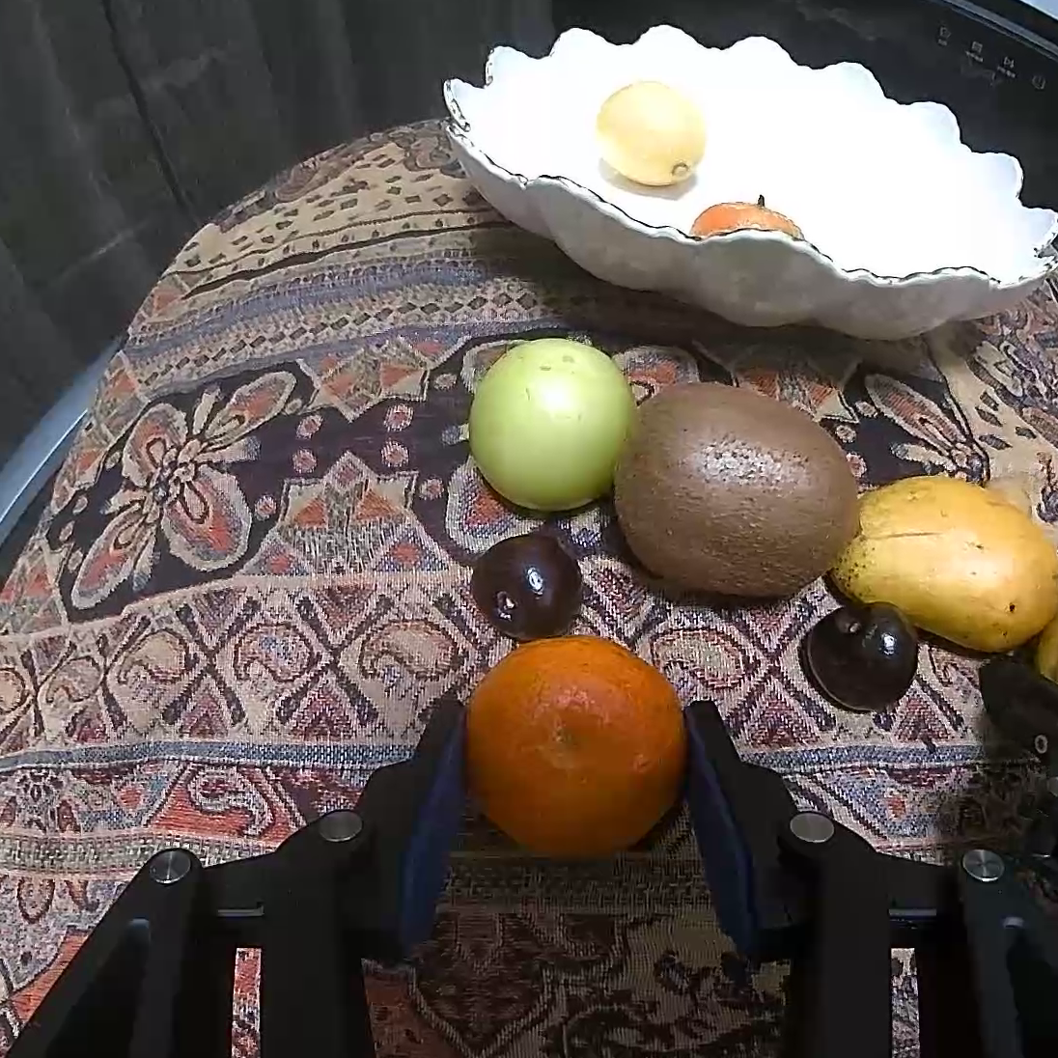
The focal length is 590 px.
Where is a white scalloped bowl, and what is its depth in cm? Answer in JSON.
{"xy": [775, 283], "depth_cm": 15.2}
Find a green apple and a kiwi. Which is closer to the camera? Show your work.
Green apple: at (552, 420), depth ≈ 14.6 cm
Kiwi: at (731, 489), depth ≈ 12.5 cm
Compare the depths: 12.5 < 14.6
Answer: kiwi
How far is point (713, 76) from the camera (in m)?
0.263
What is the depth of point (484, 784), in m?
0.106
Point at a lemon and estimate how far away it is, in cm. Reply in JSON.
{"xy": [650, 132], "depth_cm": 21.9}
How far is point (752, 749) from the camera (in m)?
0.139
